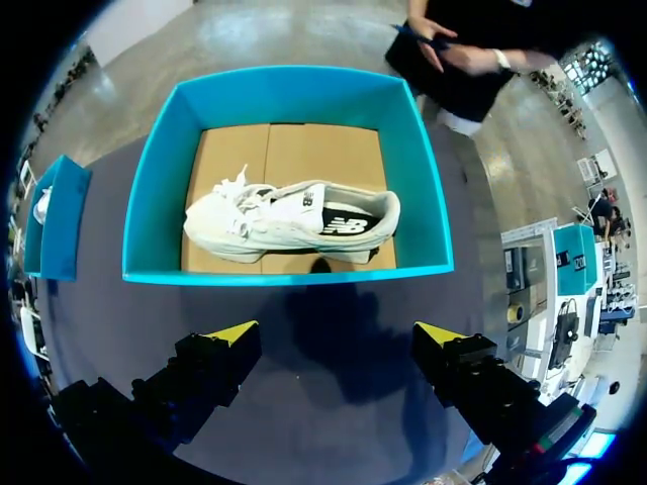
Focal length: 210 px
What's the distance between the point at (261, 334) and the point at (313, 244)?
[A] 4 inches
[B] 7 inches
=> B
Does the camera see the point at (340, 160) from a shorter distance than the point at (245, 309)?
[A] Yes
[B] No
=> B
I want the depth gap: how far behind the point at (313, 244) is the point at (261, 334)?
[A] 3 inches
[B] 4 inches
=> A
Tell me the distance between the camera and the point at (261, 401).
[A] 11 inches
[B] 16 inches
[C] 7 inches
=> A
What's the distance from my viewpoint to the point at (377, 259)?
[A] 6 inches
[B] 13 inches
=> B
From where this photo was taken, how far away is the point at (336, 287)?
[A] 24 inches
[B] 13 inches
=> B
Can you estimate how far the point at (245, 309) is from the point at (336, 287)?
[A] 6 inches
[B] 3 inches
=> A
